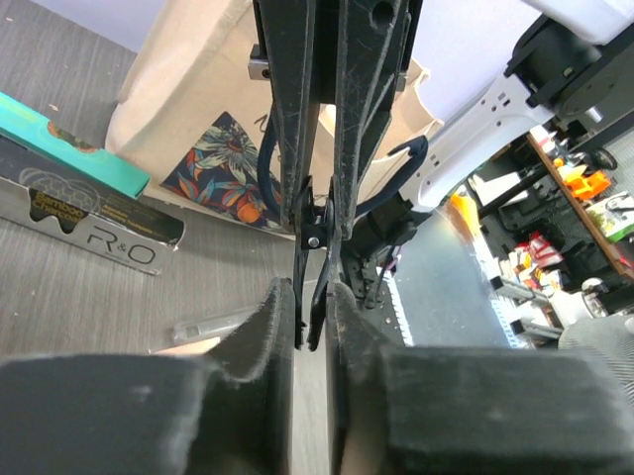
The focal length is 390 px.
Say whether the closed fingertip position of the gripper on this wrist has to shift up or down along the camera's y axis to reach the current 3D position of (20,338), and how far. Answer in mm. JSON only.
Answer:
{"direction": "down", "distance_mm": 60}

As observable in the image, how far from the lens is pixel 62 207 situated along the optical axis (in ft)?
1.113

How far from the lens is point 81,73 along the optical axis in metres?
0.492

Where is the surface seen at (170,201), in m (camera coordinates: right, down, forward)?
(-0.175, -0.046, 0.462)

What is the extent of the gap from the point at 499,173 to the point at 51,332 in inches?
175.75

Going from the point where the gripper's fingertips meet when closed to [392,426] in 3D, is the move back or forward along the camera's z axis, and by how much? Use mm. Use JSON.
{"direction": "back", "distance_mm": 111}

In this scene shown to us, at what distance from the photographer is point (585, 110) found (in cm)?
41.3

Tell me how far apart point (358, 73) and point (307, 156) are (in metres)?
0.038

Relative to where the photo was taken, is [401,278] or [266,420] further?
[401,278]

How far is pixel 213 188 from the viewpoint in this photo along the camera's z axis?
45.0cm

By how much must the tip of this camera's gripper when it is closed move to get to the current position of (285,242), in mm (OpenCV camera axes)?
(-43, -13, 412)

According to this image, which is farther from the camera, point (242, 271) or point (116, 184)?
point (242, 271)

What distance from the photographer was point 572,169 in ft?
9.812

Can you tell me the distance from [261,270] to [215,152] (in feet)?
0.533

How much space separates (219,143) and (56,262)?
0.190 m

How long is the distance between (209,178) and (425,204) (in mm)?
281

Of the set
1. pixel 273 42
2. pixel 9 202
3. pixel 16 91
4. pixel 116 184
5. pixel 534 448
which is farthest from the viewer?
pixel 16 91

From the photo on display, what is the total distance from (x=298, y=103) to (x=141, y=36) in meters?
0.566

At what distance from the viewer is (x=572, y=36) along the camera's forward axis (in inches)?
14.63

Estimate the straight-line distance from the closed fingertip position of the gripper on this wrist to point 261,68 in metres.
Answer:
0.118

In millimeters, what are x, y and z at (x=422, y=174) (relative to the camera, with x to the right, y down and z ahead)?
(138, -86, 512)

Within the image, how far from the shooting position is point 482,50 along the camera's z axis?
28.74 inches

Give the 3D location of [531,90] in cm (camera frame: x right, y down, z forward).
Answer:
(22.8, -15.9, 41.1)

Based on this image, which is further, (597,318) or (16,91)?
(597,318)

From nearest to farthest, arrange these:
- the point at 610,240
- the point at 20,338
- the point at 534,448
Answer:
the point at 534,448, the point at 20,338, the point at 610,240

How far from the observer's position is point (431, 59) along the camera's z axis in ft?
2.386

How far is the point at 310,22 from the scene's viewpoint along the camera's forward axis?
0.450ft
